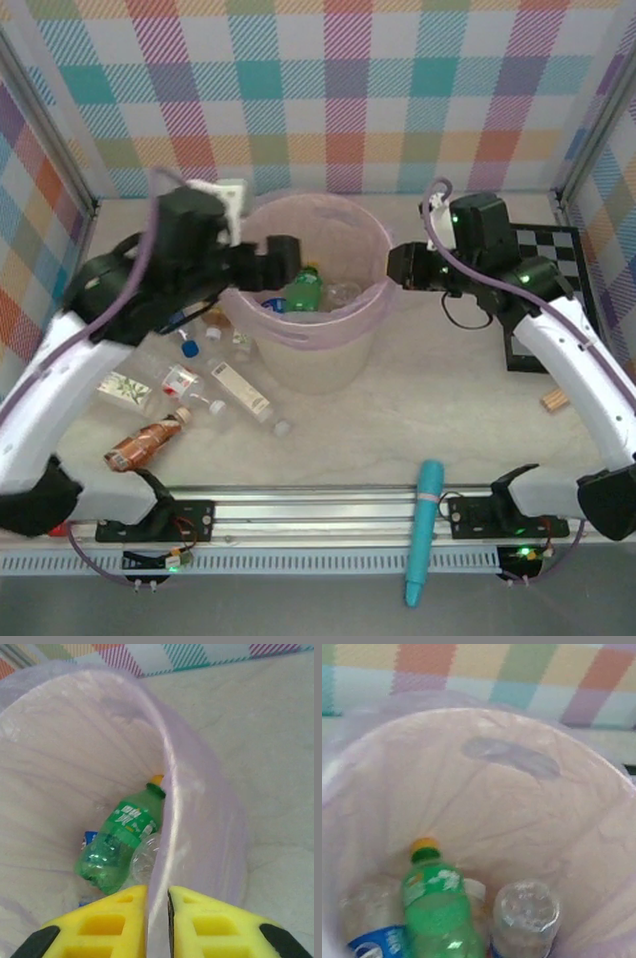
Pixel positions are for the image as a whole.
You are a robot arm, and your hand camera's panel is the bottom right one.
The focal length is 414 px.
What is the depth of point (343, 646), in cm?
57.8
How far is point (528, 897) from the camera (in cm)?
37.6
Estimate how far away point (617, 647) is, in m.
0.736
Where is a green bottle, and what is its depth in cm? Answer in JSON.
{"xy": [437, 930], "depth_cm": 34.4}
